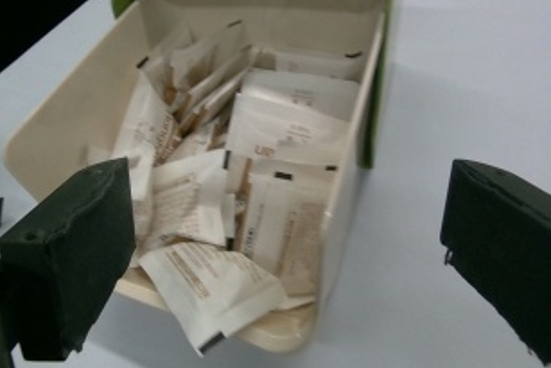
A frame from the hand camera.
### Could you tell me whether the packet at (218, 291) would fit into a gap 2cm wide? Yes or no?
no

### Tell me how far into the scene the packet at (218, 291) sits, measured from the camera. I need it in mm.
155mm

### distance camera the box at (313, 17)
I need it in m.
0.204m

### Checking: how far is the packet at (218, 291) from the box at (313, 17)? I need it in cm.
14.3cm

